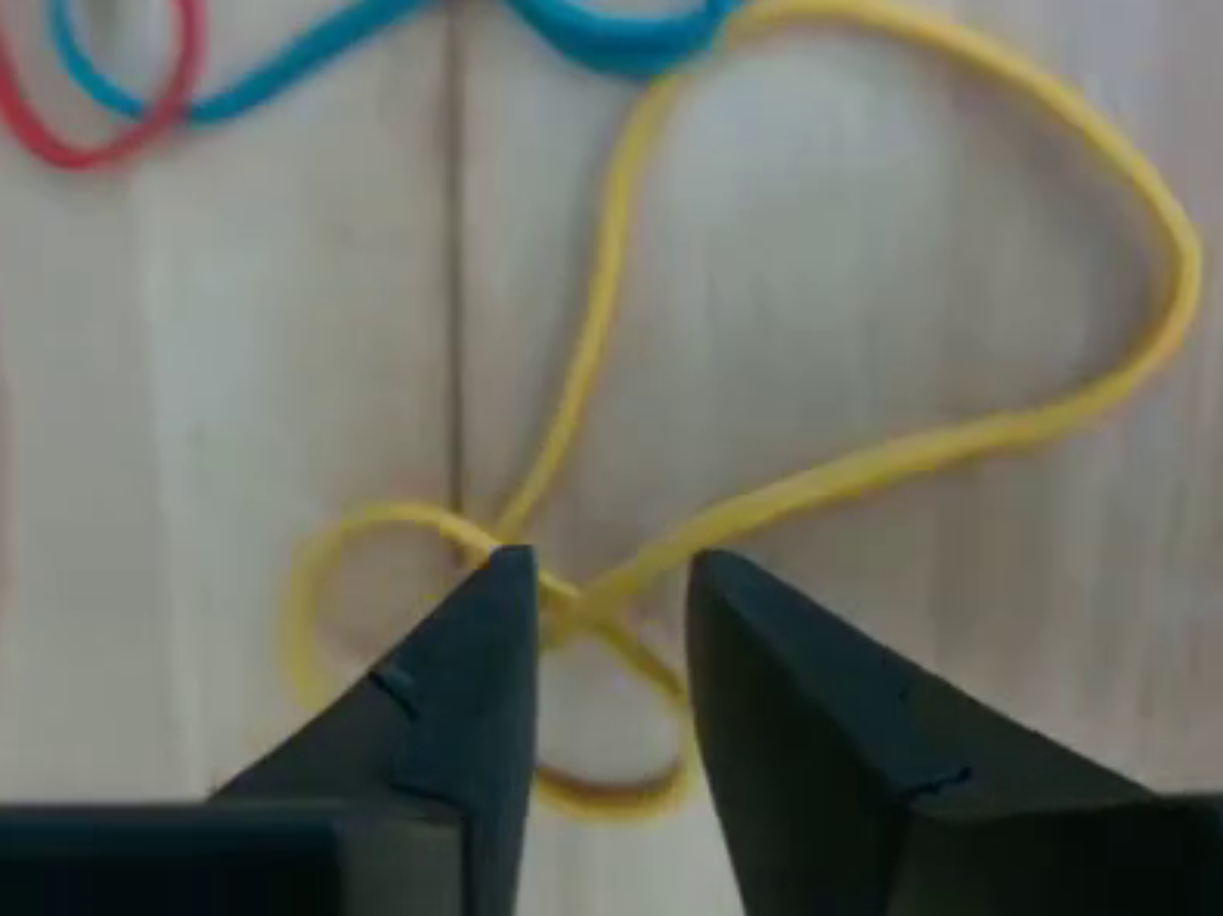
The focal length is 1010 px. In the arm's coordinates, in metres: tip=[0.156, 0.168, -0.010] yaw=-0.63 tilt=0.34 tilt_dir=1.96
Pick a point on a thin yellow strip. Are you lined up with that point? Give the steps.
Thin yellow strip: pixel (583, 608)
Where the gripper would land: (635, 594)
Offset right in the image ~ -0.006 m
Offset up in the image ~ -0.002 m
Image right, in the arm's axes = (cos(yaw), sin(yaw)) = (cos(-0.63), sin(-0.63)) = (0.808, -0.589)
Image up, in the arm's axes = (-sin(yaw), cos(yaw)) = (0.589, 0.808)
Move = offset right * image right + offset up * image up = -0.006 * (0.808, -0.589) + (-0.002) * (0.589, 0.808) = (-0.006, 0.002) m
Target = tip + move = (0.156, 0.168) + (-0.006, 0.002) = (0.150, 0.170) m
Length of the move = sqrt((-0.006)**2 + 0.002**2) = 0.006 m
Lined up (within 0.02 m)? 0.006 < 0.02, so yes
